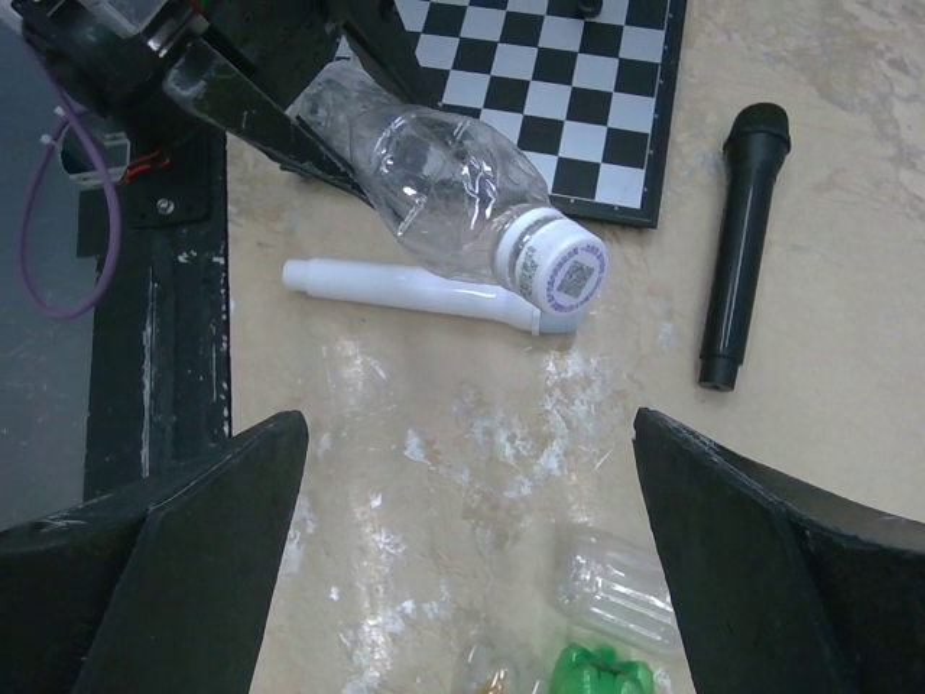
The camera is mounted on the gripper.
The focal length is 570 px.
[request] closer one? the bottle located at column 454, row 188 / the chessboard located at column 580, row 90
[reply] the bottle
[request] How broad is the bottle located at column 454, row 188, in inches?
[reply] roughly 2.1 inches
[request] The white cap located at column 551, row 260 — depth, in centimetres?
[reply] roughly 17.2 centimetres
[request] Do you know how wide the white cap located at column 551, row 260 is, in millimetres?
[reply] roughly 35 millimetres
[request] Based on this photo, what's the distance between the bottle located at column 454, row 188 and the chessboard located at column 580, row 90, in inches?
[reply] roughly 13.3 inches
